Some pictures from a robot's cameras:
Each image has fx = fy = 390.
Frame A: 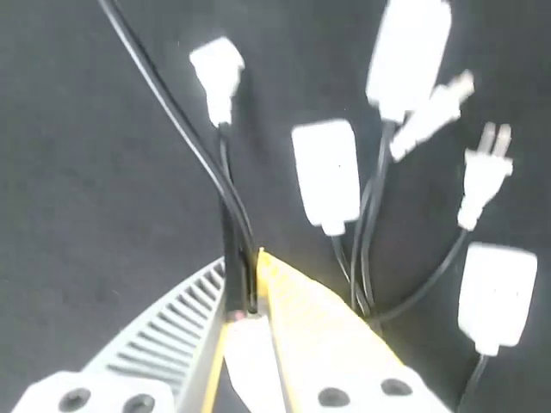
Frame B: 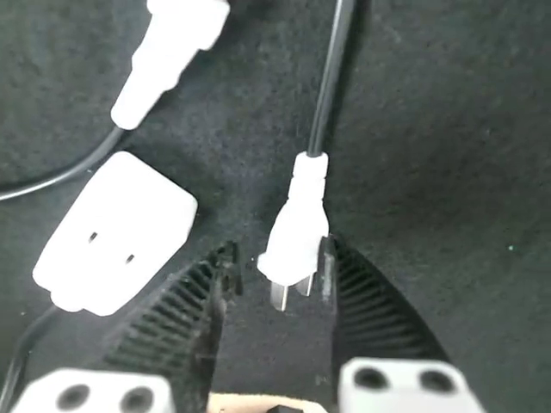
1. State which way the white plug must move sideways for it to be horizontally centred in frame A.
Left
